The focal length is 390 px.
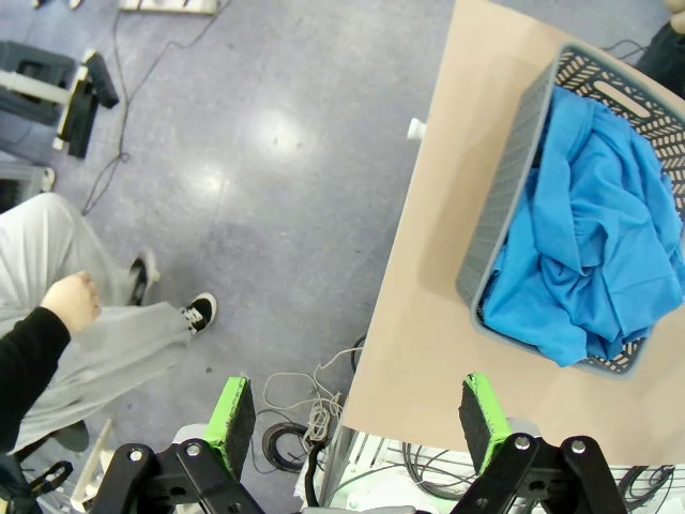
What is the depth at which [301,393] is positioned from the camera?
1.40 m

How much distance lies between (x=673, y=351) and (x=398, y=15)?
132.5cm

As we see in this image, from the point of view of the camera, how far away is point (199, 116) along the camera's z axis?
4.313ft

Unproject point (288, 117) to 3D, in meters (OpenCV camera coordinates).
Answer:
(-0.193, -0.493, 1.290)

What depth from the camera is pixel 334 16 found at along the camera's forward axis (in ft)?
4.04

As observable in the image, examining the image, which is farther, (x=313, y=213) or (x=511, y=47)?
(x=313, y=213)

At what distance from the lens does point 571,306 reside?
1.069 ft

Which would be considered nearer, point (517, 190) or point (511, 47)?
point (517, 190)

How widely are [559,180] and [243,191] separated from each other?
1.17 metres

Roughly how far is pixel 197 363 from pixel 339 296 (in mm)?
637

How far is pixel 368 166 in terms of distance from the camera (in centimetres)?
128.7

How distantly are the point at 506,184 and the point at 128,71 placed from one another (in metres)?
1.60

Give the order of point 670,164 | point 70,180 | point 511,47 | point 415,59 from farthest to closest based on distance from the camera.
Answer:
point 70,180, point 415,59, point 511,47, point 670,164

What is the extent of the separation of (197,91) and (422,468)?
1.40m

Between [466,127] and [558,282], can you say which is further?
[466,127]

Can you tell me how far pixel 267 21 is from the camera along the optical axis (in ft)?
4.10

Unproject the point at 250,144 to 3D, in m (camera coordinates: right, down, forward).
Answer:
(-0.329, -0.405, 1.311)

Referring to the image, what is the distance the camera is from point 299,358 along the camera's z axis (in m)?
1.38

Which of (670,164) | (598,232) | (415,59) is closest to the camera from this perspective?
(598,232)

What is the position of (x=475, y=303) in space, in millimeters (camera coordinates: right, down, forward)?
(116, 40, 326)

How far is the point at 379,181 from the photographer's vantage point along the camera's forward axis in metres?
1.29

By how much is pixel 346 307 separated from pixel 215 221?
565 mm

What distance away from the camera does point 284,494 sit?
4.808 feet
